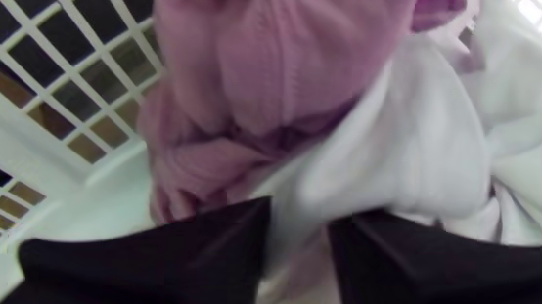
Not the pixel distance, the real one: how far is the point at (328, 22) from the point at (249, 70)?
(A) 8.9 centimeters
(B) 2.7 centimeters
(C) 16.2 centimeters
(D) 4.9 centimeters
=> B
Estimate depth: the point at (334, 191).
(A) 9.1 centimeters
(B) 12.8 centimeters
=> A
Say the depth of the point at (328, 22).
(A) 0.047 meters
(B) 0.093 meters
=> B
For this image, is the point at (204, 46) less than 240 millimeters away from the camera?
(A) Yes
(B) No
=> A
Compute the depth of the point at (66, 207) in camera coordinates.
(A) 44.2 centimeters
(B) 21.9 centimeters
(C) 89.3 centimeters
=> B
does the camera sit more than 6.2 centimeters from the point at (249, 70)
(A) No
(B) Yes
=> B
